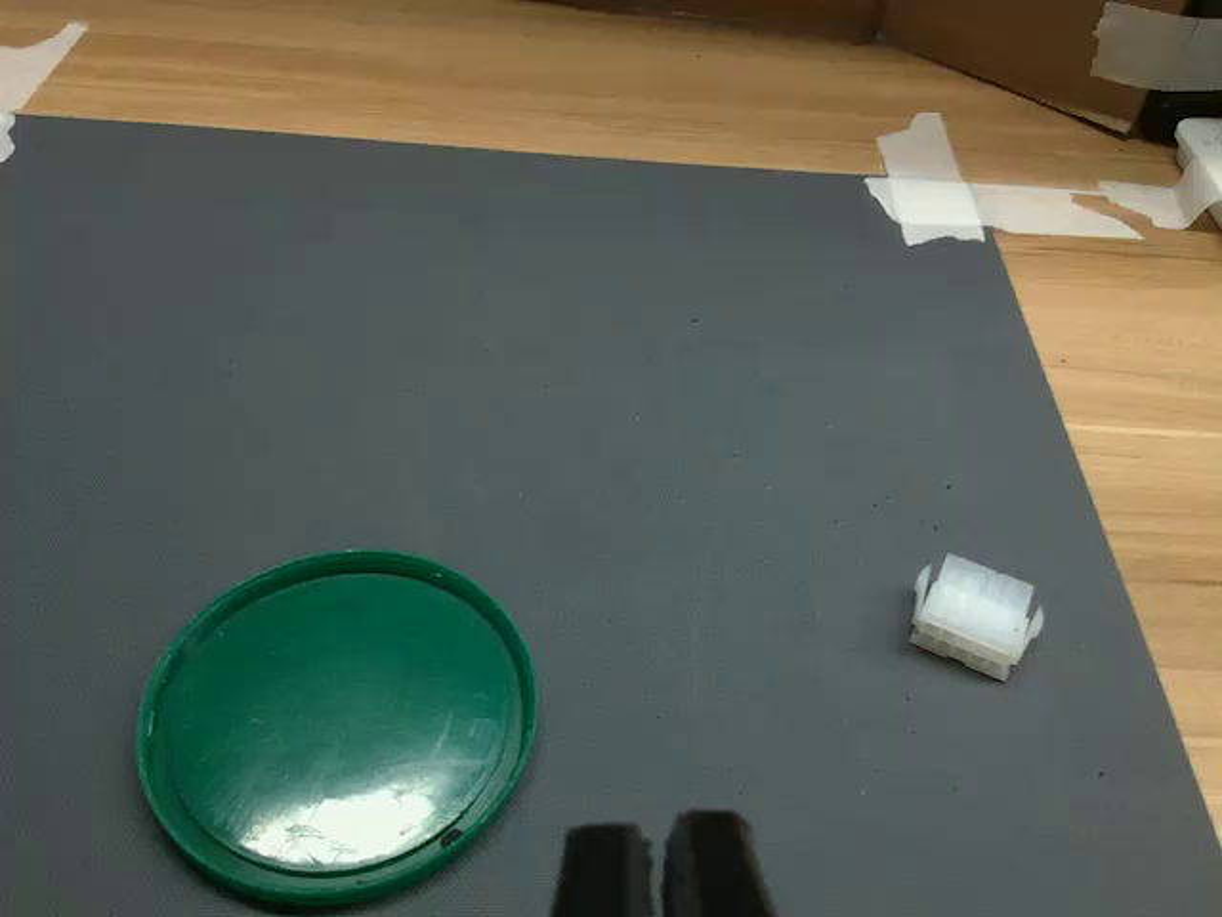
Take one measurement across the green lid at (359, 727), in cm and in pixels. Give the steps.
Actual span ~ 8.7 cm
Edges: (138, 727), (533, 727)
Apparent span = 533 - 138 = 395 px
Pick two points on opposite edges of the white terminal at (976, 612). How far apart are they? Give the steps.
Actual span ~ 2.5 cm
Edges: (956, 660), (993, 572)
Apparent span = sqrt((993 - 956)**2 + (660 - 572)**2) = 95 px
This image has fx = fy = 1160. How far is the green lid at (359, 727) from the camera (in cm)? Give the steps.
Depth = focal length * actual span / apparent span = 1160 * 8.7 / 395 = 25.5 cm
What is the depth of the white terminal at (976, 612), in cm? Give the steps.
Depth = focal length * actual span / apparent span = 1160 * 2.5 / 95 = 30.5 cm
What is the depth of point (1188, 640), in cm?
30.4
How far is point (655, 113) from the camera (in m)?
0.482
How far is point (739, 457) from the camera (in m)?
0.340
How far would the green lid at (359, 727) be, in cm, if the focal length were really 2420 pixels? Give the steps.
Depth = focal length * actual span / apparent span = 2420 * 8.7 / 395 = 53.3 cm
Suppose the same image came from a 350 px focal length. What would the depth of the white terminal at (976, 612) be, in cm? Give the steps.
Depth = focal length * actual span / apparent span = 350 * 2.5 / 95 = 9.2 cm
